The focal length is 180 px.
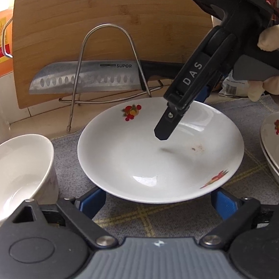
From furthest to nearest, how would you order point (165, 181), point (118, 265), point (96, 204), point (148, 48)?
point (148, 48) > point (165, 181) > point (96, 204) > point (118, 265)

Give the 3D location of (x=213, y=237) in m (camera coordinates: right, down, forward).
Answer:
(0.027, 0.037, 0.057)

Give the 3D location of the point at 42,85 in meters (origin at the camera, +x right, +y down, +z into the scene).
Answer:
(-0.139, -0.076, 0.225)

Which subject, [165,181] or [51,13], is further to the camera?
[51,13]

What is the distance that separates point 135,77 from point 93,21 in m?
0.113

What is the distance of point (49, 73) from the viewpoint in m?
0.223

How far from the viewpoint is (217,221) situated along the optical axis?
0.137m

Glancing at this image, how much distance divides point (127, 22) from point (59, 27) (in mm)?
104

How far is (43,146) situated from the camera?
16.7 cm

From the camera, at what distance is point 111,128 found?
0.205 m

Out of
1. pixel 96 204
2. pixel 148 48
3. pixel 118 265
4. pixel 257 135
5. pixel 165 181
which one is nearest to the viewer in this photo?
pixel 118 265

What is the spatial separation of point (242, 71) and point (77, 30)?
0.229 meters

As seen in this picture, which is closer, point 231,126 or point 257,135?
point 231,126

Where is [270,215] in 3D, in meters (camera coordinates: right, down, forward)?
(0.069, 0.041, 0.073)

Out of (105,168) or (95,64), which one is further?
(95,64)

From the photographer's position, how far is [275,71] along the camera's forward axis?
0.134 meters

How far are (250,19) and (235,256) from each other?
0.558 ft

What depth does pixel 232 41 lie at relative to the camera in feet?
0.393

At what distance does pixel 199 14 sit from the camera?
0.257 metres

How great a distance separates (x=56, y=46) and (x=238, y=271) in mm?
299

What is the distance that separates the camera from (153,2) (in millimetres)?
236

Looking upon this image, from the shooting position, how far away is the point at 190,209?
15.1cm

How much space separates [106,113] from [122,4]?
18.1 centimetres
